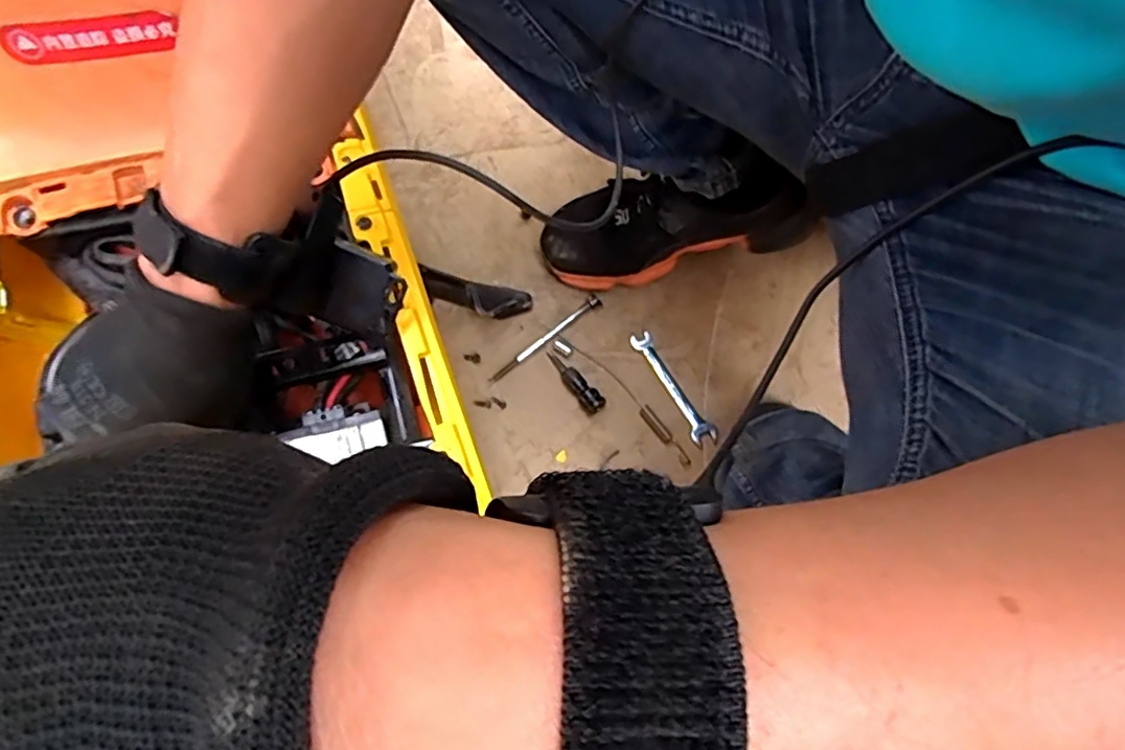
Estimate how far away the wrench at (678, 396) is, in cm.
62.3
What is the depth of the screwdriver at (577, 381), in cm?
62.0
